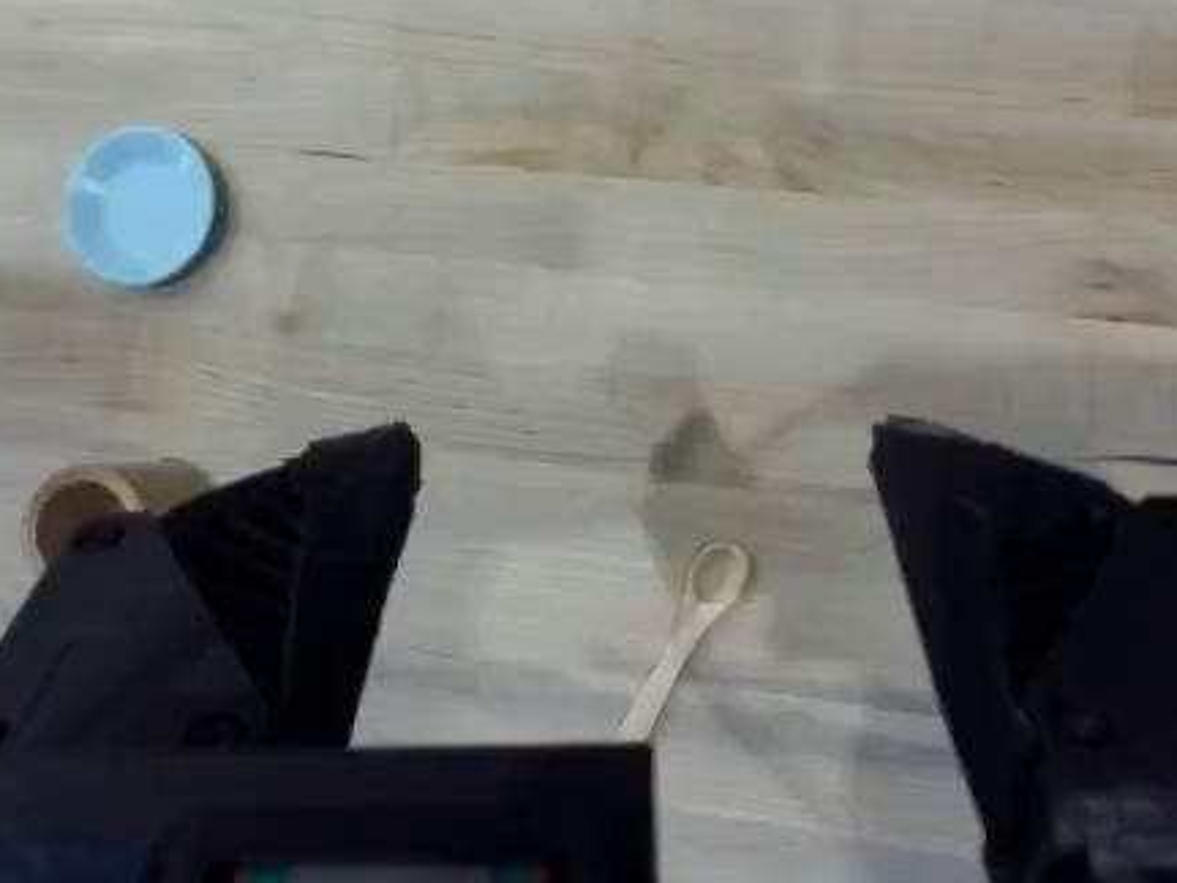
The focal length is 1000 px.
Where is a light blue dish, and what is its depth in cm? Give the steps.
Location: (140, 192)
Edges: (140, 129), (140, 284)
Size in the image = 284 - 129 = 155 px
Physical size ≈ 7.7 cm
Depth = focal length × physical size / size in the image = 1000 × 7.7 / 155 = 49.7 cm
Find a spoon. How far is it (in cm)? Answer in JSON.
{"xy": [720, 568], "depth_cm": 44.8}
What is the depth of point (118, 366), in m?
0.494
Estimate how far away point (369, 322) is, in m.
0.479
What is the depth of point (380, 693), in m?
0.468
